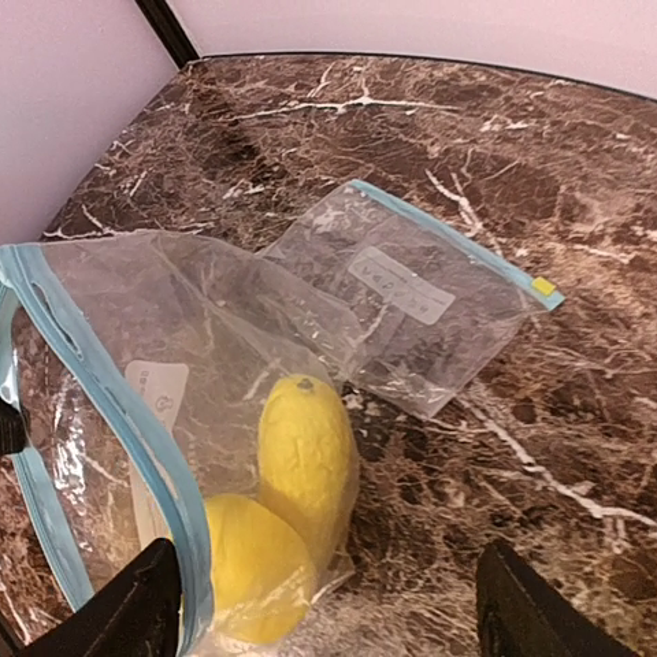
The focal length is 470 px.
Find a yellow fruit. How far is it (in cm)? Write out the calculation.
Pixel: (308, 459)
Opposite edges: (307, 377), (307, 548)
Apparent span = 548 - 377 = 171 px
True span ≈ 8.4 cm
Depth = focal length × true span / apparent span = 470 × 8.4 / 171 = 23.1 cm
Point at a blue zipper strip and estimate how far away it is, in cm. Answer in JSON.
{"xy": [519, 277], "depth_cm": 29.9}
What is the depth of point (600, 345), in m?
0.268
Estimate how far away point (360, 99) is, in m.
0.447
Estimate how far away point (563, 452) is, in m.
0.248
